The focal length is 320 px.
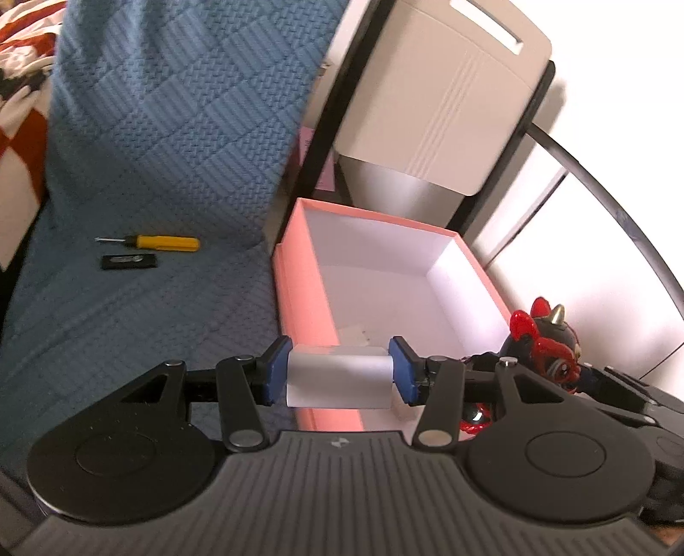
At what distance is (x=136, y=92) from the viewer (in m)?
0.28

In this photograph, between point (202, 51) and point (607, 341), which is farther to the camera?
point (607, 341)

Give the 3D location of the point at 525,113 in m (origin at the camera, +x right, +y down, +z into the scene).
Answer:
(0.321, -0.275, 0.450)

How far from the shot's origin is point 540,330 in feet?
0.49

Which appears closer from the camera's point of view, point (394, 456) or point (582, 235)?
point (394, 456)

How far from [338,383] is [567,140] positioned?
2.107 ft

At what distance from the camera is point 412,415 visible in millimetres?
381

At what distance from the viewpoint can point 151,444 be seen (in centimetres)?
5.2

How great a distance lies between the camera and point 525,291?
541mm

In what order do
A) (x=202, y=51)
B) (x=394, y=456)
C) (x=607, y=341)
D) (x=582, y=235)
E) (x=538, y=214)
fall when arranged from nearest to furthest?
1. (x=394, y=456)
2. (x=202, y=51)
3. (x=607, y=341)
4. (x=582, y=235)
5. (x=538, y=214)

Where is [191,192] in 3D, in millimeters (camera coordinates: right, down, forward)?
(-211, -107, 398)

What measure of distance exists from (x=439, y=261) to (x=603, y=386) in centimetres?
46.4

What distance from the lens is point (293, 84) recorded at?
34.0 cm

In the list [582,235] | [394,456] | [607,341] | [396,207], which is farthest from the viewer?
[396,207]

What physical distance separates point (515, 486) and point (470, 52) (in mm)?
503

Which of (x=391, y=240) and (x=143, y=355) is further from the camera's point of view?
(x=391, y=240)

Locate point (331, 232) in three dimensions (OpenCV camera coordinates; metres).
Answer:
(-0.018, -0.057, 0.483)

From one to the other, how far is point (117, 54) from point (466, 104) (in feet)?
1.62

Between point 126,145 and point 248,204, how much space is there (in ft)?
0.65

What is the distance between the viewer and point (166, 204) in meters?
0.39

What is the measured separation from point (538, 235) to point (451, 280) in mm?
195

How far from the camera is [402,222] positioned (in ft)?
1.69

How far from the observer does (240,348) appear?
370 mm
